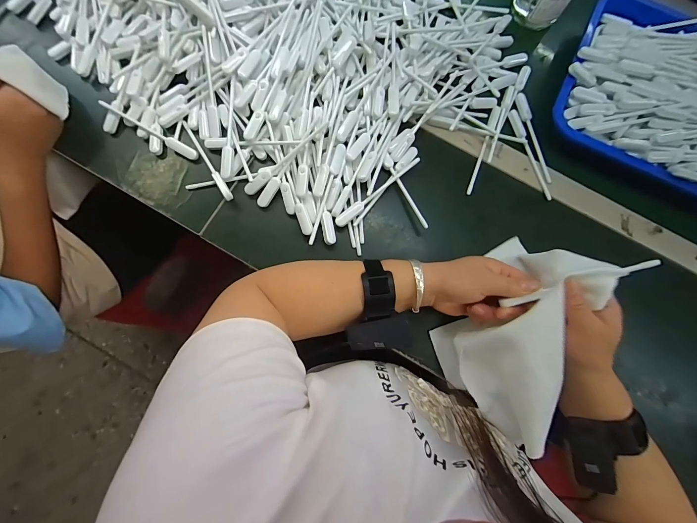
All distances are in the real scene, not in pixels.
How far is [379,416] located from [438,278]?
0.155 metres

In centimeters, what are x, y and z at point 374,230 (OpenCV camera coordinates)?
(3.6, -4.3, 41.5)

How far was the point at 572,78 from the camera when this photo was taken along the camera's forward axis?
421mm

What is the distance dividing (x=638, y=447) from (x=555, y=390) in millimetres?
102

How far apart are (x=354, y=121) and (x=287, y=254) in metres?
0.205

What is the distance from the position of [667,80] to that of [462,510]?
57.5cm

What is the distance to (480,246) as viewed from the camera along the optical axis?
16.62 inches

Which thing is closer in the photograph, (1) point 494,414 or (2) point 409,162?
(1) point 494,414

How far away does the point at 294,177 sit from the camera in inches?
16.20

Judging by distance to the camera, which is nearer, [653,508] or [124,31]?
[653,508]

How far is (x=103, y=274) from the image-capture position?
0.597 m

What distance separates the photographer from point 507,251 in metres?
0.407

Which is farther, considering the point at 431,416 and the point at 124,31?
the point at 124,31

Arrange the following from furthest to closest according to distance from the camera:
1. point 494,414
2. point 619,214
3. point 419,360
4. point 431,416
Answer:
point 619,214 > point 419,360 > point 494,414 > point 431,416

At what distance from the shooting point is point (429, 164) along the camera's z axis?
42.2 cm

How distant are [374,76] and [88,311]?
683 millimetres

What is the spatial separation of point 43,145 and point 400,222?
48.2 centimetres

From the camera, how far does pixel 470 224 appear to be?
0.427 metres

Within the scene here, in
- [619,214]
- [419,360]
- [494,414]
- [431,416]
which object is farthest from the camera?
[619,214]

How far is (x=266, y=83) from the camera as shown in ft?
1.355

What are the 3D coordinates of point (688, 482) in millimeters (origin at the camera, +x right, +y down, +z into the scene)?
(432, 280, 385)

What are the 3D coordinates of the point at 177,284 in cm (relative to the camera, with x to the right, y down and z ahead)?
(-66.4, 8.9, 117.6)

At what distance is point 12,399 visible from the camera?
3.559ft
